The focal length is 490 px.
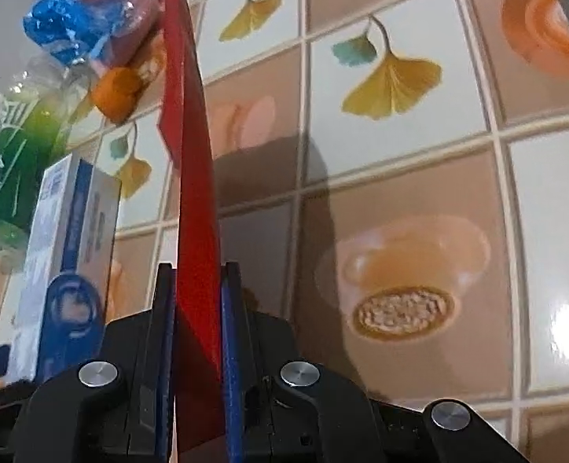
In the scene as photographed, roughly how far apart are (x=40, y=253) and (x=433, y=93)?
0.763 feet

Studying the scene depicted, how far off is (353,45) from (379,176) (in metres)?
0.082

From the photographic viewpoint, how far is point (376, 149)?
0.209 metres

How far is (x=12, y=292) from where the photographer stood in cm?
36.4

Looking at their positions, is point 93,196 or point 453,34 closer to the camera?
point 453,34

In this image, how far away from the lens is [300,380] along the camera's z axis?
7.9 cm

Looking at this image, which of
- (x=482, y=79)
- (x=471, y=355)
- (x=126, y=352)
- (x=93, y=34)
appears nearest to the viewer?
(x=126, y=352)

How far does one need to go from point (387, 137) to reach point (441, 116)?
0.085 feet

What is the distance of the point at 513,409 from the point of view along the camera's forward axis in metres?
0.139

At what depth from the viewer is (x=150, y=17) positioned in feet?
1.188

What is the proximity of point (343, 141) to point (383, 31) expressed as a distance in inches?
2.55

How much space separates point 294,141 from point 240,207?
0.043 m

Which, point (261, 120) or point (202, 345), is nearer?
point (202, 345)

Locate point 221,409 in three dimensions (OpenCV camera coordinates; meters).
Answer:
(-0.012, 0.038, 0.097)

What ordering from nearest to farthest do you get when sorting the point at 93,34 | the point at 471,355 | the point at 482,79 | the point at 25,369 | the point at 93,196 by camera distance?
the point at 471,355 < the point at 482,79 < the point at 25,369 < the point at 93,196 < the point at 93,34

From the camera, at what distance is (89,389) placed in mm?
71

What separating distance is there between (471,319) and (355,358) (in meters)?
0.046

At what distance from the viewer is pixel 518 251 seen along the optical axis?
0.157 meters

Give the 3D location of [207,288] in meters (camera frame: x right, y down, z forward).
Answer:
(-0.017, 0.013, 0.106)

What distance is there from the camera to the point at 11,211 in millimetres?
331

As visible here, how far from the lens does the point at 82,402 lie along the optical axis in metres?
0.068

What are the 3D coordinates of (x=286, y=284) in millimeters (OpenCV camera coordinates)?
(1, 23, 212)

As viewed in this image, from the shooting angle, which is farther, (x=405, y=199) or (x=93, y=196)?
(x=93, y=196)
